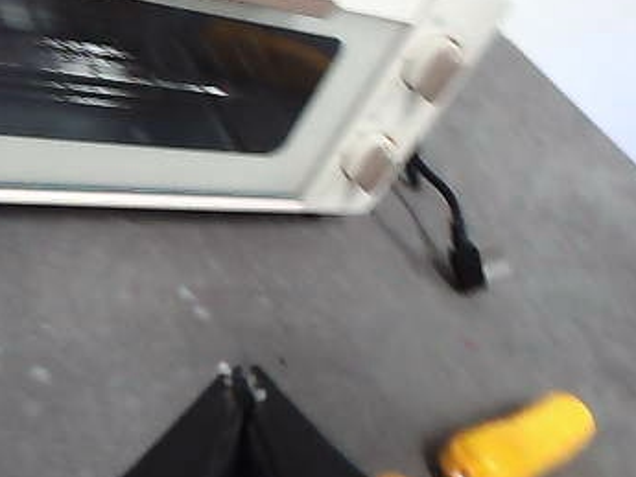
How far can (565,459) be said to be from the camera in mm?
549

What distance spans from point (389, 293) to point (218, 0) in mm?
262

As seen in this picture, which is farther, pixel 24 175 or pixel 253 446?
pixel 24 175

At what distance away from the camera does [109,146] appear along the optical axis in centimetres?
44.4

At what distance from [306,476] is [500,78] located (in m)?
0.971

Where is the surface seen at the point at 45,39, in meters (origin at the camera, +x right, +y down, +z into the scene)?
(-0.125, -0.092, 0.375)

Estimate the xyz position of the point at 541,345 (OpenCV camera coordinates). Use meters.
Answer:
(0.162, 0.078, 0.633)

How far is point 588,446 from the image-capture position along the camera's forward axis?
571mm

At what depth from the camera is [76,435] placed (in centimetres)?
38.5

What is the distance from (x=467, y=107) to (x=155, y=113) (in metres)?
0.529

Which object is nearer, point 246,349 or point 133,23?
point 133,23

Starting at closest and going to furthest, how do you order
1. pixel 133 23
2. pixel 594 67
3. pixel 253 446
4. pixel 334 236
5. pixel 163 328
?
pixel 253 446, pixel 133 23, pixel 163 328, pixel 334 236, pixel 594 67

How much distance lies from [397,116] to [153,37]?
0.186 m

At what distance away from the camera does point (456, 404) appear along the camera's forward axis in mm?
536

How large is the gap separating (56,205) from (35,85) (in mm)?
114

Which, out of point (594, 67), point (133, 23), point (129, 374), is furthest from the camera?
point (594, 67)

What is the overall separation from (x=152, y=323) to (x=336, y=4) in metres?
0.197

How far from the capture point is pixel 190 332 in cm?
46.9

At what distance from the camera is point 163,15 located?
0.394 metres

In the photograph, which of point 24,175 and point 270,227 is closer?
point 24,175

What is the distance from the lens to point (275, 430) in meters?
0.106

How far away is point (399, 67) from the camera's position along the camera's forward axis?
19.61 inches

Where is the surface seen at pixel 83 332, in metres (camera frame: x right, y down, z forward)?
(-0.123, 0.050, 0.431)
